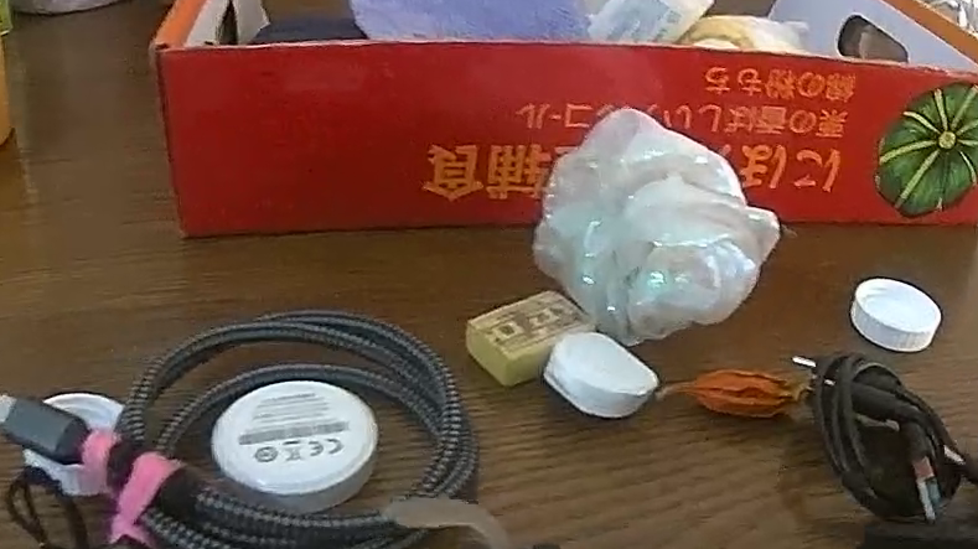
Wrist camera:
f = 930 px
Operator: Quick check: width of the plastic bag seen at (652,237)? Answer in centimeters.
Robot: approximately 6.5 centimeters
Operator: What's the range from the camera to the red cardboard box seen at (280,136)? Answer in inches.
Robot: approximately 11.5 inches
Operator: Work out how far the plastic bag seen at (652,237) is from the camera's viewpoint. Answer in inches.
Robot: approximately 9.7 inches
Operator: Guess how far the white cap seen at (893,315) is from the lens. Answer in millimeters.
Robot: approximately 285 millimeters
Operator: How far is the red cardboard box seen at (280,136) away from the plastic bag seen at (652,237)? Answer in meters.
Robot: approximately 0.128 meters
